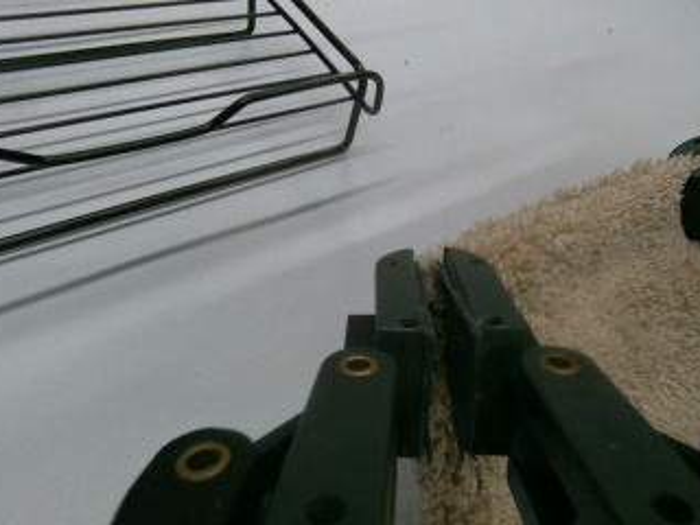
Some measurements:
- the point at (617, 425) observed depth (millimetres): 54
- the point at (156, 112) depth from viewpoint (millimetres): 227
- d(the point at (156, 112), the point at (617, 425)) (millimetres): 231
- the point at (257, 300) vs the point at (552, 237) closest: point at (552, 237)
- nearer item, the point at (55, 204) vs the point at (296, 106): point at (55, 204)
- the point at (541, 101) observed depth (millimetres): 296
